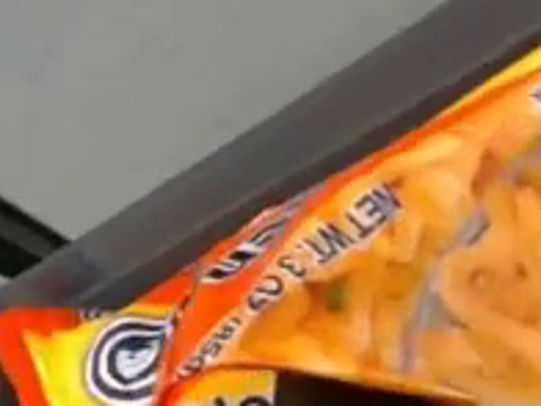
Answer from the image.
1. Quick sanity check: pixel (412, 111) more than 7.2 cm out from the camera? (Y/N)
Y
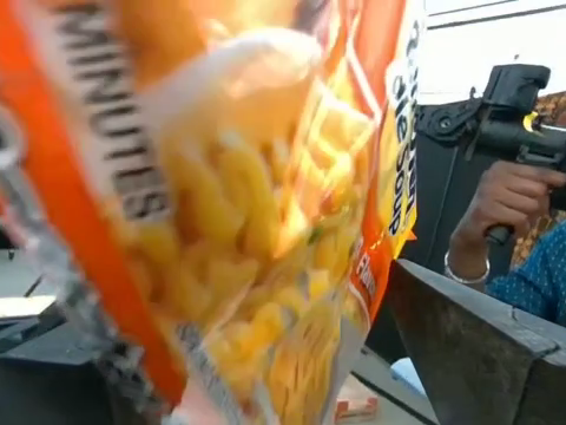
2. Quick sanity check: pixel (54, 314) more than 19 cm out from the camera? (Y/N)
Y
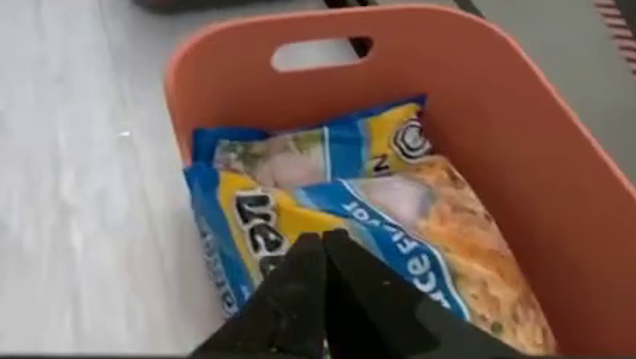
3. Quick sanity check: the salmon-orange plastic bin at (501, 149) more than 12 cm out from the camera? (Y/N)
Y
